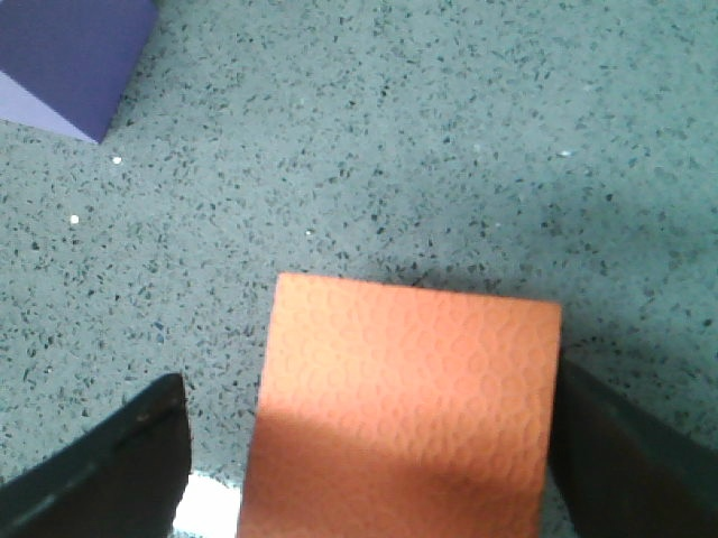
[request] Pick right or left: where is the purple cube @ (67,56) relative to the gripper jaws in the photo?
(1) left
(2) right
[reply] (1) left
[request] To put the purple cube @ (67,56) at the orange cube @ (403,402), which way in the frame must it move? Pick up or down.
(1) up
(2) down
[reply] (2) down
[request] Keeping the purple cube @ (67,56) where it is, which way must the orange cube @ (403,402) be moved to reach it, right or left?
(1) right
(2) left
[reply] (2) left
